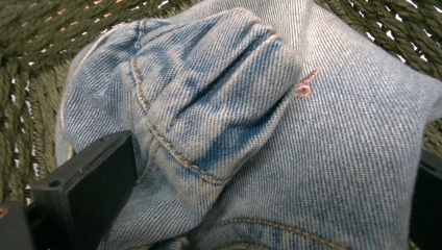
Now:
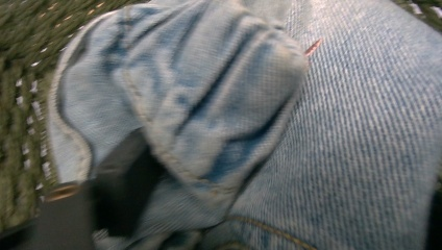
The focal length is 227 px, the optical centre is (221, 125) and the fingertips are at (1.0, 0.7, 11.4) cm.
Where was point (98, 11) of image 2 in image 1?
[104, 21]
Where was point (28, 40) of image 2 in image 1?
[30, 40]
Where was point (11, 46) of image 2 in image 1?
[11, 44]
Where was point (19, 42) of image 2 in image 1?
[19, 41]
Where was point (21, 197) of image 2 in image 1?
[10, 196]
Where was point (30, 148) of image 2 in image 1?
[21, 147]
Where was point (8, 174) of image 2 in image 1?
[0, 172]
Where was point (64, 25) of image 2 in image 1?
[68, 30]
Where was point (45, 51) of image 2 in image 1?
[45, 52]
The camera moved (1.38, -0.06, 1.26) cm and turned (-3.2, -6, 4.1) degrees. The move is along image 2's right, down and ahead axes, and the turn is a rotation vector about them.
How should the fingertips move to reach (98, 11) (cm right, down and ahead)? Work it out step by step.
Match in image 1: (104, 21)
Lens distortion: small
Without the rotation = (104, 21) rotated by (3.2, 6, -4.1) degrees = (123, 19)
Disparity in x = 123 - 98 = 25 px
Pixels from centre = 123 - 221 = -98 px
Depth = (focal length * move right - pixels from centre * move ahead) / disparity = (227 * 1.38 - (-98) * 1.26) / 25 = (313.26 - (-123.48)) / 25 = 436.74 / 25 = 17.5 cm
Right of the camera = (x - centre x) * depth / focal length = (98 - 221) * 17.5 / 227 = -9.5 cm
Down from the camera = (y - centre y) * depth / focal length = (11 - 125) * 17.5 / 227 = -8.8 cm
Offset = (right, down, depth) - fingertips = (-9.5, -8.8, 17.5) - (1.0, 0.7, 11.4) = (-10.5, -9.5, 6.1) cm
Between the fingers? no
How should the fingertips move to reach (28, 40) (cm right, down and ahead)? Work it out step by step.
Match in image 1: (30, 40)
Lens distortion: small
Without the rotation = (30, 40) rotated by (3.2, 6, -4.1) degrees = (59, 45)
Disparity in x = 59 - 28 = 31 px
Pixels from centre = 59 - 221 = -162 px
Depth = (focal length * move right - pixels from centre * move ahead) / disparity = (227 * 1.38 - (-162) * 1.26) / 31 = (313.26 - (-204.12)) / 31 = 517.38 / 31 = 16.7 cm
Right of the camera = (x - centre x) * depth / focal length = (28 - 221) * 16.7 / 227 = -14.2 cm
Down from the camera = (y - centre y) * depth / focal length = (40 - 125) * 16.7 / 227 = -6.3 cm
Offset = (right, down, depth) - fingertips = (-14.2, -6.3, 16.7) - (1.0, 0.7, 11.4) = (-15.2, -7.0, 5.3) cm
Between the fingers? no
